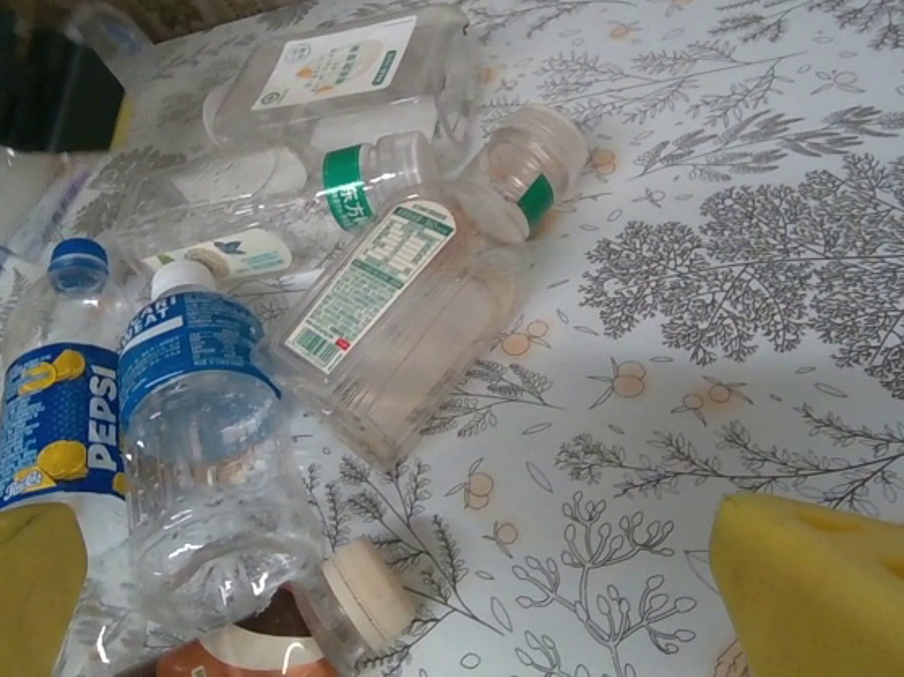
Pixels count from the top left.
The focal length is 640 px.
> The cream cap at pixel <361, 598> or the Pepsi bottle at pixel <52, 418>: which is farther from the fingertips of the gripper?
The Pepsi bottle
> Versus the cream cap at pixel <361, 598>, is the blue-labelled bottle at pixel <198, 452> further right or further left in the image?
Left
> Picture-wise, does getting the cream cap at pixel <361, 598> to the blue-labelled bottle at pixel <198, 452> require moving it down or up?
Up
